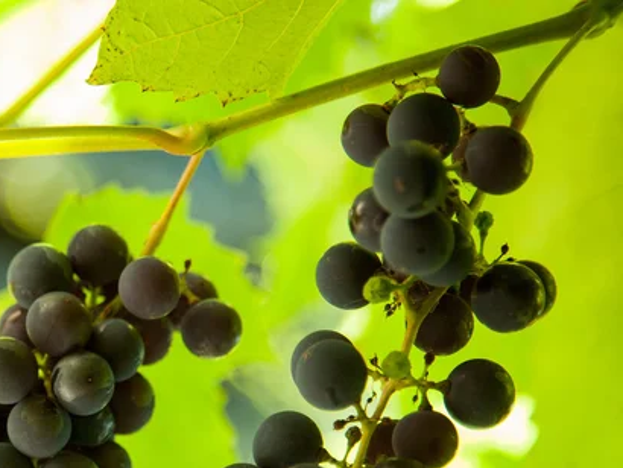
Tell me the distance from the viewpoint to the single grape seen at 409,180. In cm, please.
approx. 25.7 centimeters
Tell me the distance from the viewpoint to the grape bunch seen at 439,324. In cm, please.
approx. 29.1 centimeters
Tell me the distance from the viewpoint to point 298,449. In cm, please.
approx. 29.9 centimeters
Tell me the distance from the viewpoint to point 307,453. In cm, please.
approx. 30.0 centimeters
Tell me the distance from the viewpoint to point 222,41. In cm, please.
approx. 30.4 centimeters
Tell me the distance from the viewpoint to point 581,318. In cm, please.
approx. 34.9 centimeters
